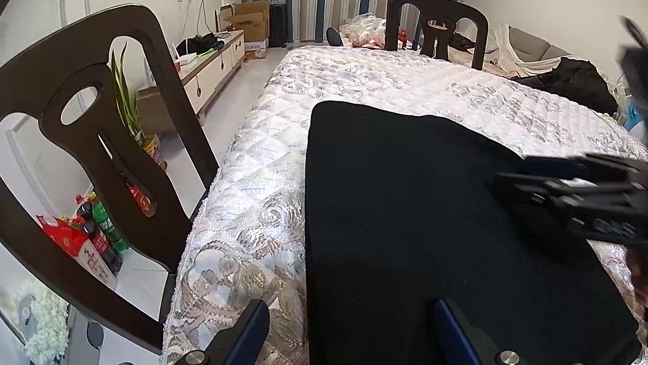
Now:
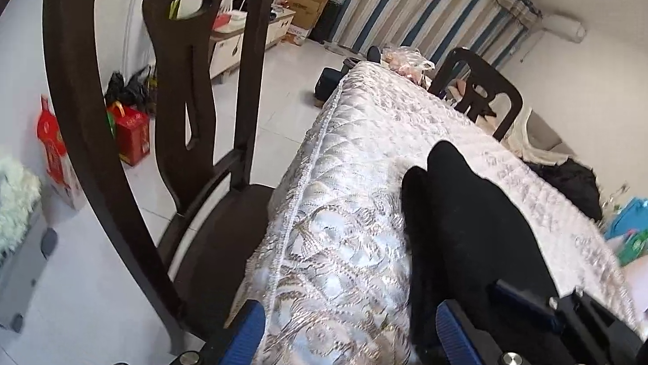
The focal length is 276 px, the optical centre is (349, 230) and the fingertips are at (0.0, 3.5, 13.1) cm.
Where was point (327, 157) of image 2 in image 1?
[216, 185]
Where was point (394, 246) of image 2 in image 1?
[285, 264]
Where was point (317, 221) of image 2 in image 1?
[196, 267]
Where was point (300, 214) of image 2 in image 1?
[188, 263]
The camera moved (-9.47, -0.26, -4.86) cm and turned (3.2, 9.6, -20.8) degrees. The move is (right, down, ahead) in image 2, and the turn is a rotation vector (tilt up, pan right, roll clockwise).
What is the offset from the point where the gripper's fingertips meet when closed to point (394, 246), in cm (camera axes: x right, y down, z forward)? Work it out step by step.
Match in image 1: (285, 264)
Lens distortion: small
With the camera's turn undone = (285, 264) rotated by (-3.2, -9.6, 20.8) degrees = (223, 247)
Shift in x = 223 - 394 = -171 px
Pixels from centre = 223 - 349 = -126 px
Depth = (focal length * move right - pixels from centre * move ahead) / shift = (276 * (-9.47) - (-126) * (-4.86)) / (-171) = (-2613.72 - 612.36) / (-171) = -3226.08 / (-171) = 18.9 cm
Right of the camera = (x - centre x) * depth / focal length = (394 - 349) * 18.9 / 276 = 3.1 cm
Down from the camera = (y - centre y) * depth / focal length = (246 - 230) * 18.9 / 276 = 1.1 cm
From the fingertips = (right, down, depth) - fingertips = (3.1, 1.1, 18.9) - (0.0, 3.5, 13.1) = (3.1, -2.4, 5.8) cm
Between the fingers? no
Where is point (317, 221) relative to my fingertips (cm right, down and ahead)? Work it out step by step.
Match in image 1: (196, 267)
Lens distortion: too large to triangulate
Depth ~ 17.3 cm
Right of the camera = (x - centre x) * depth / focal length = (317 - 349) * 17.3 / 276 = -2.0 cm
Down from the camera = (y - centre y) * depth / focal length = (221 - 230) * 17.3 / 276 = -0.6 cm
From the fingertips = (right, down, depth) - fingertips = (-2.0, -0.6, 17.3) - (0.0, 3.5, 13.1) = (-2.0, -4.1, 4.2) cm
Between the fingers? no
